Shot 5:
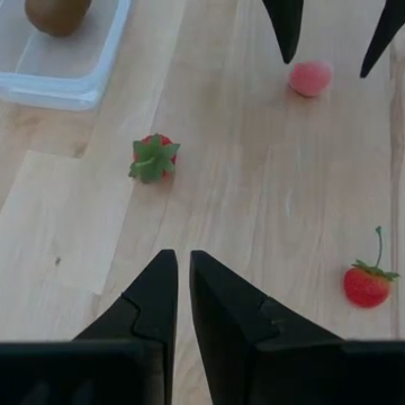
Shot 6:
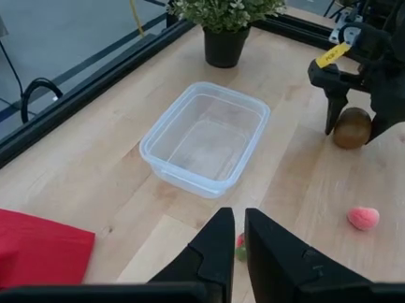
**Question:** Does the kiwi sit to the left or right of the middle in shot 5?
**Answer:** Left

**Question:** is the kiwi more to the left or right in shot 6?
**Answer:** Right

